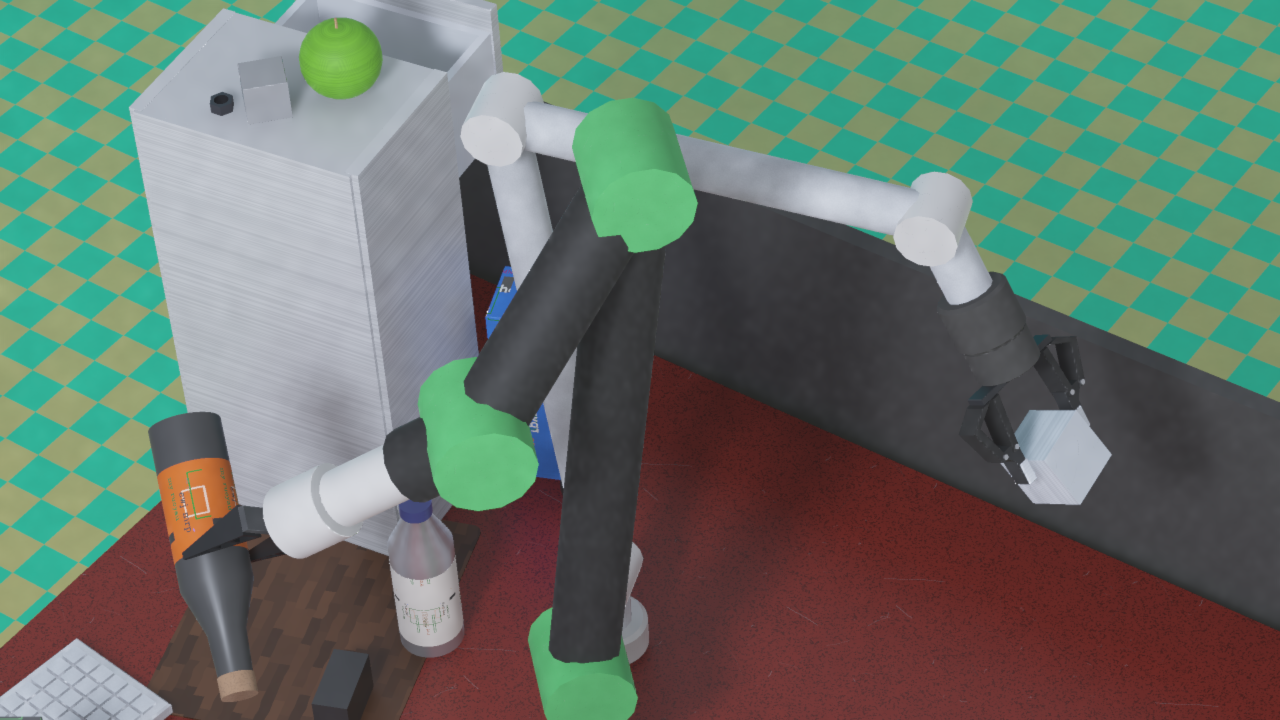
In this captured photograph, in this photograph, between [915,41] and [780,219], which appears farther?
[915,41]

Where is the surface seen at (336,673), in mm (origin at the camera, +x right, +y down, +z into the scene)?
(-274, 283, 3152)

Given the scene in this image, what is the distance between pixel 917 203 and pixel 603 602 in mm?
420

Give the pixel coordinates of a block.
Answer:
(344, 687)

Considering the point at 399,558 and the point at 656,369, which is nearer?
the point at 399,558

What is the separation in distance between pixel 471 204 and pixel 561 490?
0.376m

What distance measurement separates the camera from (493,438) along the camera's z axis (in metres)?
2.598

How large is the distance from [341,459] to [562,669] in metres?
0.425

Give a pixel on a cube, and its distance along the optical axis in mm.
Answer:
(1060,456), 2864 mm

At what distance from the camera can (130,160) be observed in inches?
197.39

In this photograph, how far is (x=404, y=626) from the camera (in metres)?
3.204

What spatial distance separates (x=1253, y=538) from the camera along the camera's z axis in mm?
3162

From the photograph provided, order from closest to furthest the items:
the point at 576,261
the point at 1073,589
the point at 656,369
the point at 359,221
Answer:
the point at 576,261
the point at 359,221
the point at 1073,589
the point at 656,369

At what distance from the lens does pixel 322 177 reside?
3.006 m

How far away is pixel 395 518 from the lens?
3274 mm

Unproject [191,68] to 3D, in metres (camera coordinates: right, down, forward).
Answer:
(-0.400, -0.260, 3.111)

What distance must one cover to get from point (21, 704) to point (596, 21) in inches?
87.95

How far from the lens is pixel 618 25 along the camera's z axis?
17.023 feet

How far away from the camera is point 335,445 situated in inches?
127.75
